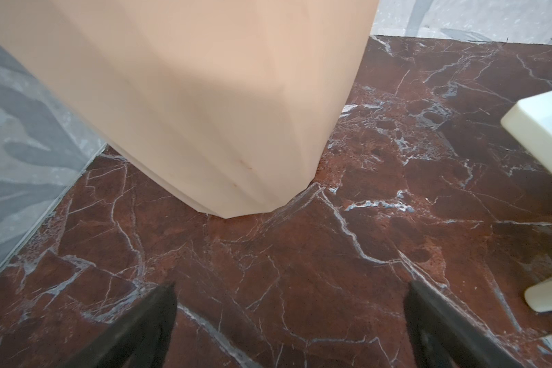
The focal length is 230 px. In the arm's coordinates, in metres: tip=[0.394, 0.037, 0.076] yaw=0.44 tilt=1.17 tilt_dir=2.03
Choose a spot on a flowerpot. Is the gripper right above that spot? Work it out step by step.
Flowerpot: pixel (209, 83)
Spot straight below the gripper: (292, 321)
Gap right in the image: about -0.023 m
Gap up in the image: about 0.044 m
Image right, in the arm's axes = (cos(yaw), sin(yaw)) = (cos(0.44), sin(0.44)) = (0.905, 0.426)
Image up, in the arm's axes = (-sin(yaw), cos(yaw)) = (-0.426, 0.905)
Move = gap right * image right + gap up * image up = -0.023 * (0.905, 0.426) + 0.044 * (-0.426, 0.905) = (-0.040, 0.030) m
Target = tip + move = (0.394, 0.037) + (-0.040, 0.030) = (0.354, 0.067) m
Distance to move = sqrt((-0.040)^2 + 0.030^2) = 0.050 m
Lined up (within 0.02 m)? 0.050 >= 0.02, so no
